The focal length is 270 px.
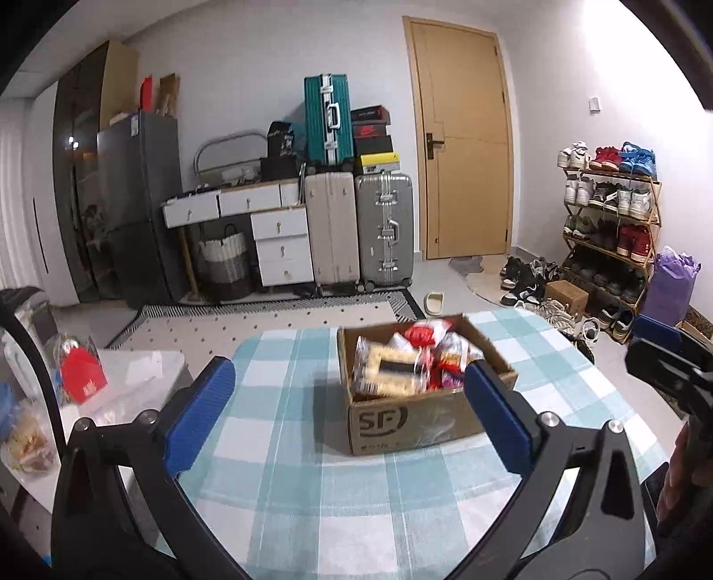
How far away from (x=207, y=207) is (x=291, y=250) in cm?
75.9

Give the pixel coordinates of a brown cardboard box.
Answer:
[414, 420]

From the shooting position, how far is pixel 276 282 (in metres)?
2.177

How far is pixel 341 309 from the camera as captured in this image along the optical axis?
2.007 metres

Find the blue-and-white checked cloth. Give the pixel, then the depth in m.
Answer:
[311, 469], 0.337 m

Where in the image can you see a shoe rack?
[610, 223]

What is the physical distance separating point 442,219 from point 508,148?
4.052 feet

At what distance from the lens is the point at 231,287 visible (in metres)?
2.123

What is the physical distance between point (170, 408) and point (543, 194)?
3226mm

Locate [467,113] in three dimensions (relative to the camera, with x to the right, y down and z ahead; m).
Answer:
(1.254, -1.789, 2.347)

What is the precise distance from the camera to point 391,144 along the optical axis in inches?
78.11

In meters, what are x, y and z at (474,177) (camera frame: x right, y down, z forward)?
(1.367, -1.133, 2.663)

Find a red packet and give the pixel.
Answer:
(83,379)

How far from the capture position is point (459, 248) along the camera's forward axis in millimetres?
2939

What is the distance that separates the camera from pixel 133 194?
1727 mm

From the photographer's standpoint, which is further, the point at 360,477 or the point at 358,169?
the point at 358,169

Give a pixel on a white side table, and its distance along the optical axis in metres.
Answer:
(172, 363), 0.726 metres

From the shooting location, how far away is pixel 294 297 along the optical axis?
87.80 inches

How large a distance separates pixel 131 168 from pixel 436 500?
2714 mm

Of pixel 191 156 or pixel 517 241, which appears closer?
pixel 191 156

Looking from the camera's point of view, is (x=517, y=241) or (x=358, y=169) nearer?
(x=358, y=169)

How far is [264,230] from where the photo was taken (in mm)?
1995
